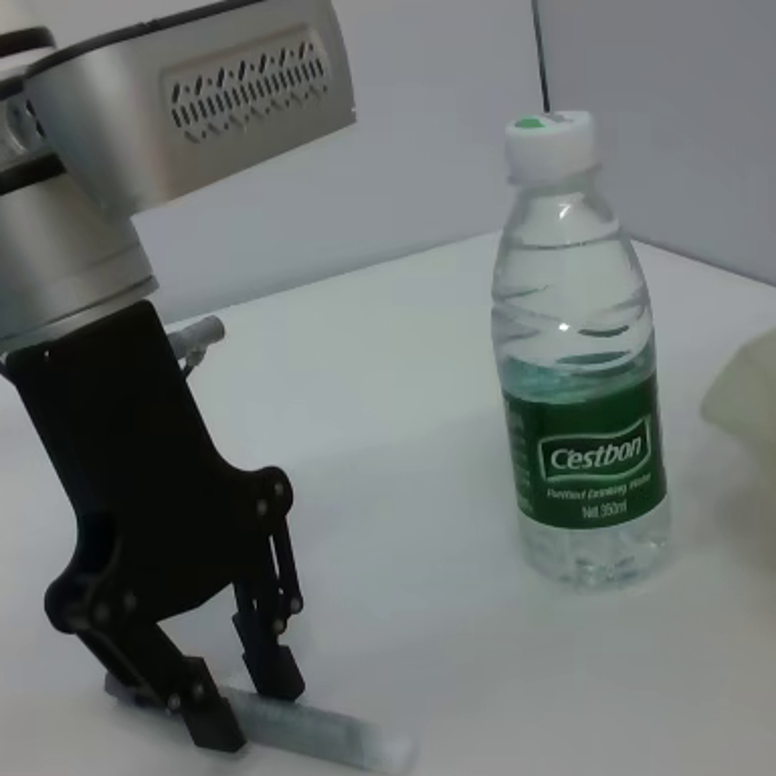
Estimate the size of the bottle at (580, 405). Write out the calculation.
True size ~ 17.9 cm
Opposite edges: (551, 113), (598, 584)
Size in pixels = sqrt((598 - 551)**2 + (584 - 113)**2) = 473 px
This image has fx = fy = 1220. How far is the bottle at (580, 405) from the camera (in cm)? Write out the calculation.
Depth = focal length * true size / size in pixels = 1220 * 17.9 / 473 = 46.2 cm
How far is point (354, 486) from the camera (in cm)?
59.5
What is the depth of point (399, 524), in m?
0.552
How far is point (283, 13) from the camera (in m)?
0.323
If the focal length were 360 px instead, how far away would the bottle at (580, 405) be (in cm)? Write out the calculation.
Depth = focal length * true size / size in pixels = 360 * 17.9 / 473 = 13.6 cm
